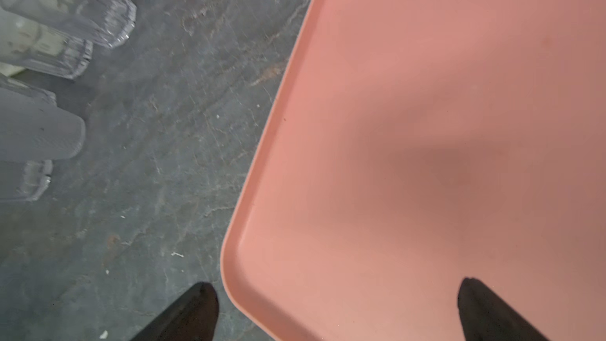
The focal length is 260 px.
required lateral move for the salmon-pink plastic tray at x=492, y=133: right
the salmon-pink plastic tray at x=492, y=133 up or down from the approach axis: up
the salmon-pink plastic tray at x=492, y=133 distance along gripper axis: 8.1 centimetres
